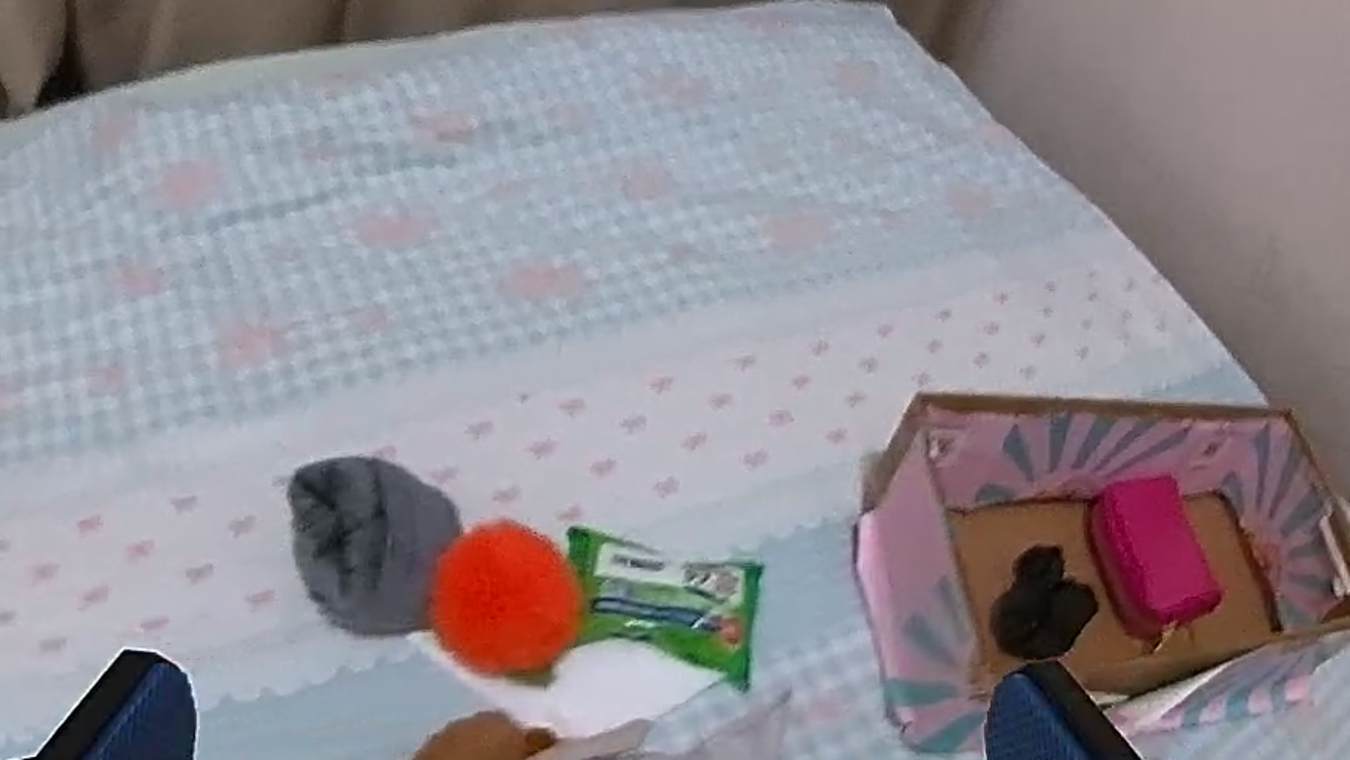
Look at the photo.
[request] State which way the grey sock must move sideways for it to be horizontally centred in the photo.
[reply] right
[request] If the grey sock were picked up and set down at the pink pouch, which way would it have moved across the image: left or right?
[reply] right
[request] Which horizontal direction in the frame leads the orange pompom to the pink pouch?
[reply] right
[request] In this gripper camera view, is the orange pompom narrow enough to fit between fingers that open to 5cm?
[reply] no
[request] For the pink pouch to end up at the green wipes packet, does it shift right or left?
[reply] left
